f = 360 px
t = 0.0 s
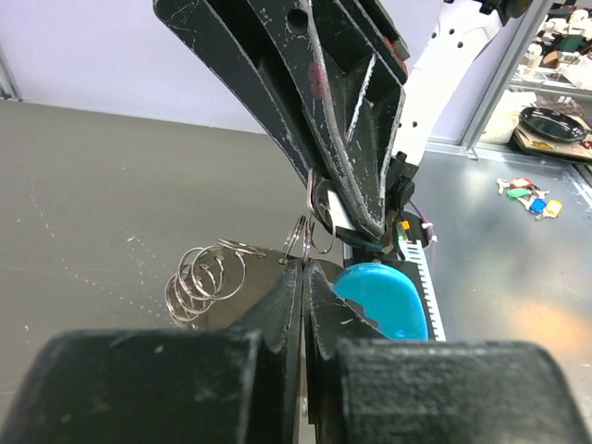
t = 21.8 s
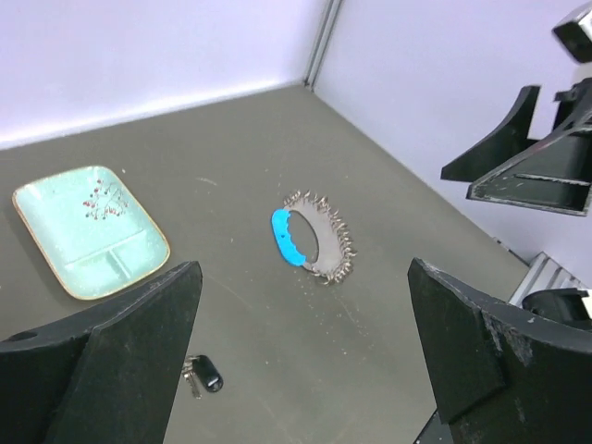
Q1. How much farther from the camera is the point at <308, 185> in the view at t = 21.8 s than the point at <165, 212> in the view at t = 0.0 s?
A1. 14.6 cm

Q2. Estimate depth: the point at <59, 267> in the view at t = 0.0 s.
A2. 47.0 cm

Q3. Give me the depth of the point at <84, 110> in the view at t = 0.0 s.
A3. 74.1 cm

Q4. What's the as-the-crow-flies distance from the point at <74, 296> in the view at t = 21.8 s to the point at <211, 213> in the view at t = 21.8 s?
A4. 23.4 cm

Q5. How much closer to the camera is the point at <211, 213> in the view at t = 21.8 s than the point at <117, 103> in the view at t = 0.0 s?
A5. 19.0 cm

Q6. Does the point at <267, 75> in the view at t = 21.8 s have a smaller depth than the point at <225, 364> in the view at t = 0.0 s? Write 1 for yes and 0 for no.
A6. 0

